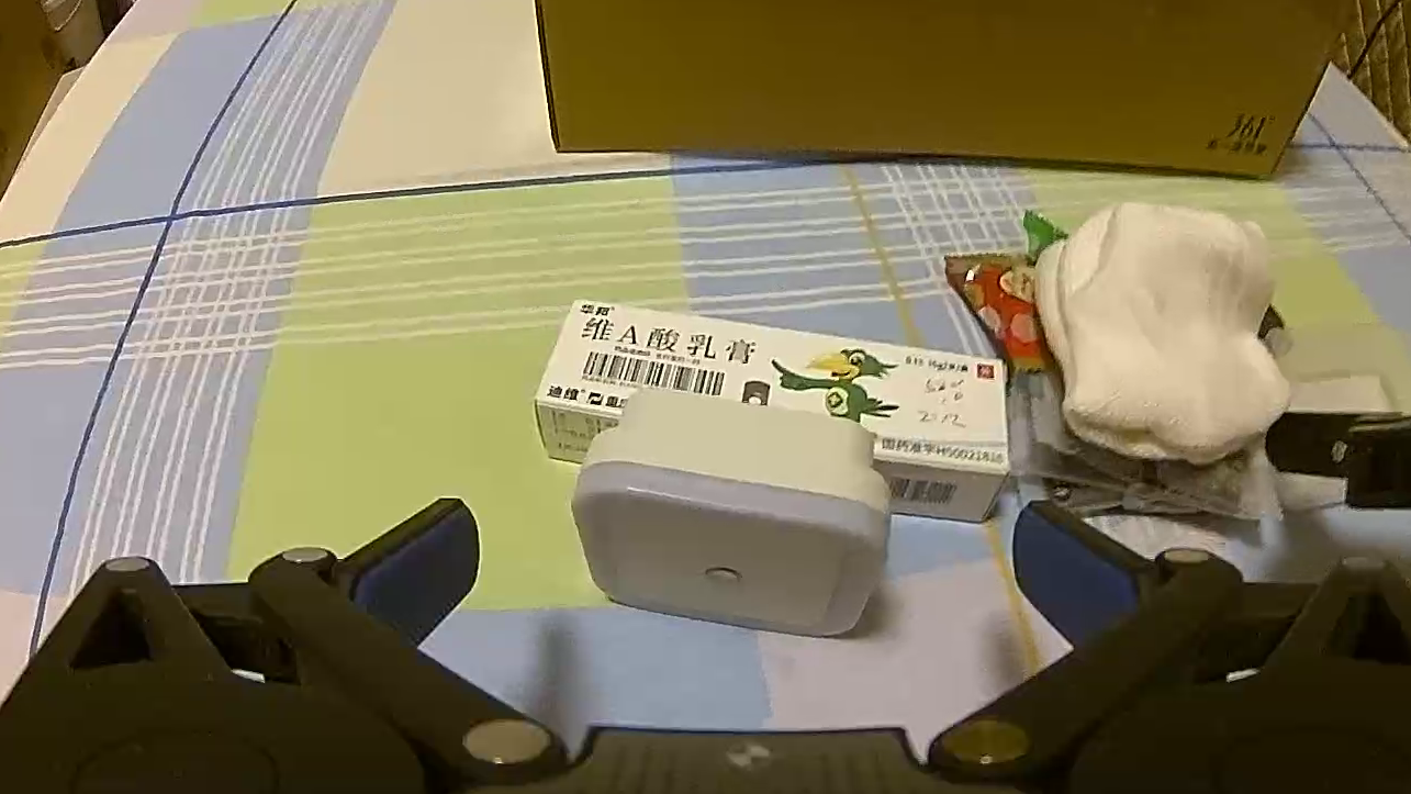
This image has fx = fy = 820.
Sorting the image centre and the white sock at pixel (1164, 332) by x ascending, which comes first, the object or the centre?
the centre

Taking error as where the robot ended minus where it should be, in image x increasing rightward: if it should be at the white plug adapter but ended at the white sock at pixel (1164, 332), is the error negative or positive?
positive

